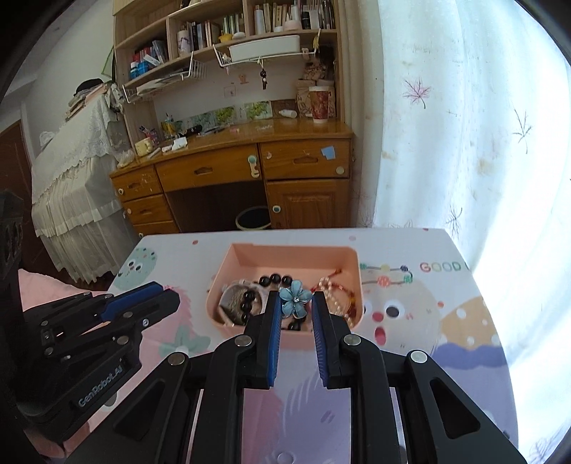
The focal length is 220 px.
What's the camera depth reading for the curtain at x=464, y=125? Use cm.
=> 24.4 cm
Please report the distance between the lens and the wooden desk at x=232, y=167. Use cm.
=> 80.3 cm
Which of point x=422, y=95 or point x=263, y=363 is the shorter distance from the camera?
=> point x=263, y=363
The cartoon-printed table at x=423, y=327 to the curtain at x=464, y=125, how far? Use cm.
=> 33.1 cm
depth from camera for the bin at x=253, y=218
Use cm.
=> 123.9 cm
